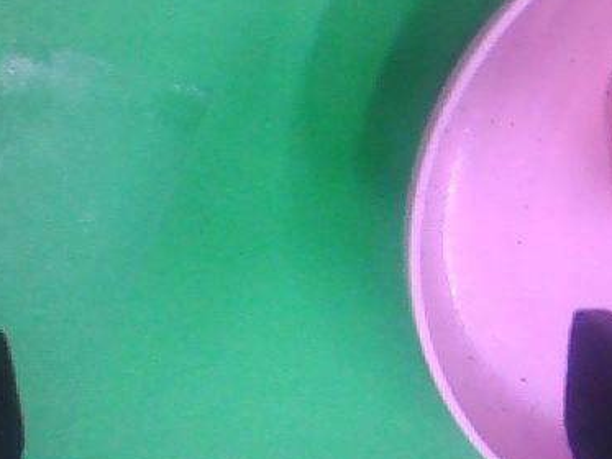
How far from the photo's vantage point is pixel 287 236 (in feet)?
0.804

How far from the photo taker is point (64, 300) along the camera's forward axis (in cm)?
23.7

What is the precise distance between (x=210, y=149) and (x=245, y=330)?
0.057 meters

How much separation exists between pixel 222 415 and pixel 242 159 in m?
0.081

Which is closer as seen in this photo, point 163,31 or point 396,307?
point 163,31

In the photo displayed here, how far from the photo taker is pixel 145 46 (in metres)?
0.220

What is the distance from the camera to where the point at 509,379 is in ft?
0.886

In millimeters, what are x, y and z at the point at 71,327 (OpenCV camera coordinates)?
(-68, 28, 239)

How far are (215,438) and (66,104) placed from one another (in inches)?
4.43

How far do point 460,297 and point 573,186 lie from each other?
4.9 centimetres

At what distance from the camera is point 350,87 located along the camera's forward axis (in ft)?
0.774

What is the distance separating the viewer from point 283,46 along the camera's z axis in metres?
0.228

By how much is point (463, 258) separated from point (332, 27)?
83 mm

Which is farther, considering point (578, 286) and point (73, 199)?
point (578, 286)

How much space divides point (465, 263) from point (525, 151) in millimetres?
39

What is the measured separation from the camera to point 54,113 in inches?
8.68

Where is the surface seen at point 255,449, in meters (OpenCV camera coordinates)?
(-0.016, 0.069, 0.263)

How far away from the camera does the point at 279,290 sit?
0.250m

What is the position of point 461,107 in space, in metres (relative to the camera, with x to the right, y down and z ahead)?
(0.046, -0.036, 0.241)

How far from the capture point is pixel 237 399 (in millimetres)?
257
